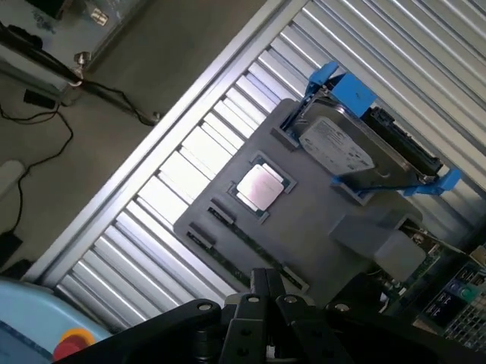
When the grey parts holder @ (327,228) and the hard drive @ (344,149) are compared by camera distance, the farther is the grey parts holder.
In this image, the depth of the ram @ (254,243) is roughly 347 millimetres.
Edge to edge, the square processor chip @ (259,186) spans 43 millimetres.
